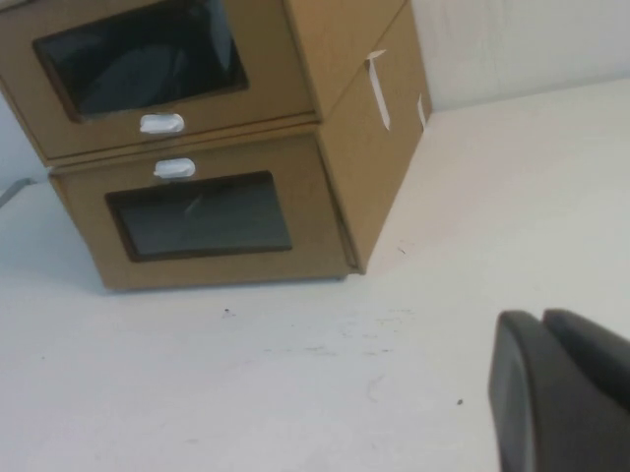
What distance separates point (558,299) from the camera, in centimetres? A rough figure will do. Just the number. 42
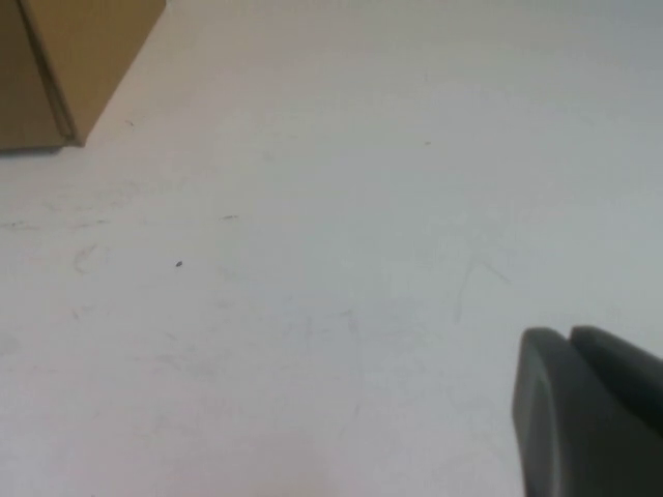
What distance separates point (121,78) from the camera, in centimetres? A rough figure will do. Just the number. 53
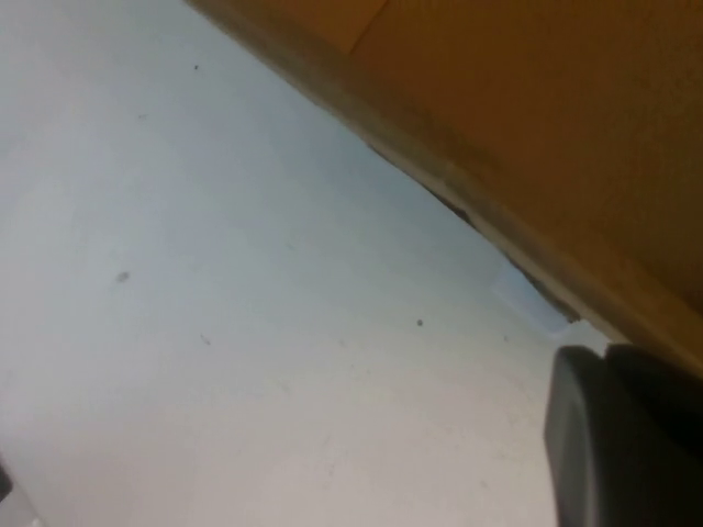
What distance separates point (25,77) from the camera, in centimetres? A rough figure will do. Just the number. 53
